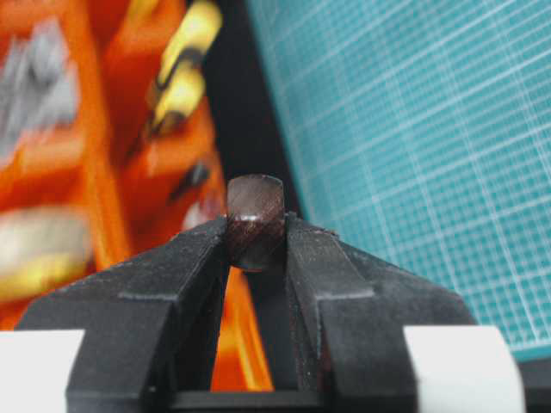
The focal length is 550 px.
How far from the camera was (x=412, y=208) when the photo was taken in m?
0.491

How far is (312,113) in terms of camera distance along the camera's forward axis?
576mm

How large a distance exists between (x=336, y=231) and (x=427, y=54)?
189 millimetres

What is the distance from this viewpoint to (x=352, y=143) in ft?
1.770

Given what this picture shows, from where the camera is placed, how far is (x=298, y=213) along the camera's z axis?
0.590 meters

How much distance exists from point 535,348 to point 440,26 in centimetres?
27.5

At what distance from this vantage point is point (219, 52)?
2.233 feet

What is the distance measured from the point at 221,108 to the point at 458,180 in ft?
1.061

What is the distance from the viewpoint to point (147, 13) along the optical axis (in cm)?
49.9

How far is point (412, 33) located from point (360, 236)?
0.635 ft

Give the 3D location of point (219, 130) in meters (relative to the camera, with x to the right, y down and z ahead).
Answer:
(-0.057, -0.091, 0.683)

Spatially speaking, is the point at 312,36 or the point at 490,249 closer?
the point at 490,249

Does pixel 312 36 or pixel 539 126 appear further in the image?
pixel 312 36

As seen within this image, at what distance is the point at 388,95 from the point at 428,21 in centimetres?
7.1

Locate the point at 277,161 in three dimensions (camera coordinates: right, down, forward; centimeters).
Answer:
(1.4, -4.7, 61.3)

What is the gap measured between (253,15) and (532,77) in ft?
1.092

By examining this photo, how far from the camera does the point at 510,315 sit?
1.409ft

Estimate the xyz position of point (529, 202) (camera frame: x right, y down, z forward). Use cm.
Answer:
(20.2, 0.0, 41.8)

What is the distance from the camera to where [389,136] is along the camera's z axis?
20.02 inches

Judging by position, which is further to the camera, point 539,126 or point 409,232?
point 409,232

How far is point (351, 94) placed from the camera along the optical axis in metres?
0.539
